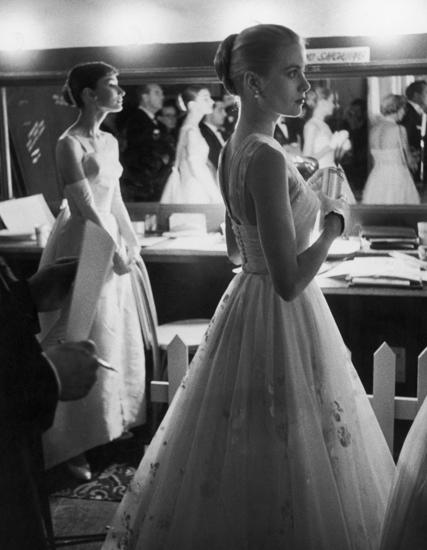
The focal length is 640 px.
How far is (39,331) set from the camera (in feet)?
2.10

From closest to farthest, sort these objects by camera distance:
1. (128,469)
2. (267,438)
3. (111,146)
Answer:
(267,438) → (128,469) → (111,146)

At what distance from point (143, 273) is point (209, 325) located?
88cm

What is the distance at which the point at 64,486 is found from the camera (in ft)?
5.85

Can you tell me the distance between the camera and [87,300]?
0.69 meters

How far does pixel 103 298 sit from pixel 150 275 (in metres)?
1.03

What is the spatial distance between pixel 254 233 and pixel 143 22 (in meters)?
1.34

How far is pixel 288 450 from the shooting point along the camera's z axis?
112 centimetres

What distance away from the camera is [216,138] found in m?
2.48

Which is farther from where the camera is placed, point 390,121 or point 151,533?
point 390,121

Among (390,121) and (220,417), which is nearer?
(220,417)

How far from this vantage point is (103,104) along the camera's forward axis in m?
1.41

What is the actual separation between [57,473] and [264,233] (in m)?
1.16

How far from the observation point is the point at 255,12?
2070 millimetres

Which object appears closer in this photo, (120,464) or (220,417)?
(220,417)

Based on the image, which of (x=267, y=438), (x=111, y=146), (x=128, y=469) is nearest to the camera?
(x=267, y=438)

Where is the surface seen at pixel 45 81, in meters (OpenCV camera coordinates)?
(-0.64, -0.74, 2.46)

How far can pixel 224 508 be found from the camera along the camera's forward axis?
1.14 meters

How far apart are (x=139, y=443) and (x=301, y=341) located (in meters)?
1.03

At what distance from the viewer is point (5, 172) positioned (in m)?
2.51

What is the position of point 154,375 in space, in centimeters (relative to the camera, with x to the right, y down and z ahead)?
(-18, 32, 202)

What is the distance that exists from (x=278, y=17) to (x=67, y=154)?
1.11 metres

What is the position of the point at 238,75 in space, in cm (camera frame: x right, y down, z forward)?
(4, -35, 112)
